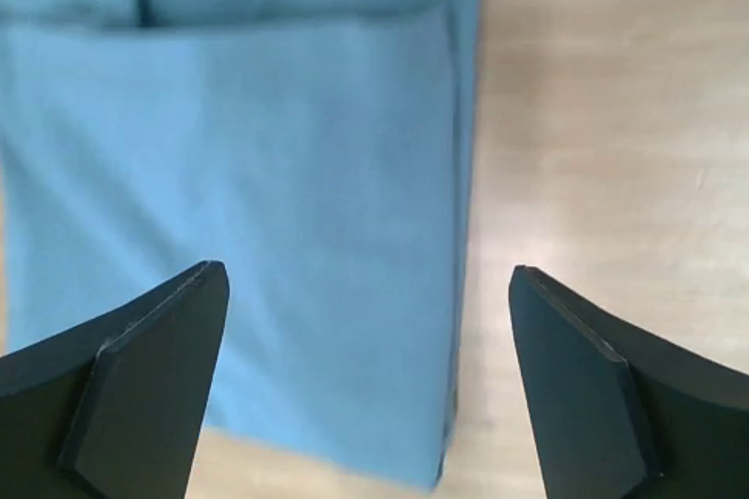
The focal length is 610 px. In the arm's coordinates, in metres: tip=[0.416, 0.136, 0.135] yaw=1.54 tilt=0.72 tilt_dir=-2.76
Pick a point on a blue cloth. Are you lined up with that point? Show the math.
Blue cloth: at (221, 25)
Where the gripper would land if lowered vertically: (460, 188)
Offset right in the image: about -0.112 m
Offset up in the image: about 0.069 m
Image right, in the arm's axes = (cos(yaw), sin(yaw)) = (cos(1.54), sin(1.54)) = (0.031, 1.000)
Image up, in the arm's axes = (-sin(yaw), cos(yaw)) = (-1.000, 0.031)
Move = offset right * image right + offset up * image up = -0.112 * (0.031, 1.000) + 0.069 * (-1.000, 0.031) = (-0.072, -0.110) m
New position = tip + move = (0.416, 0.136) + (-0.072, -0.110) = (0.344, 0.026) m
Distance to move = sqrt((-0.072)^2 + (-0.110)^2) = 0.131 m
Lined up (within 0.02 m)? 0.131 >= 0.02, so no
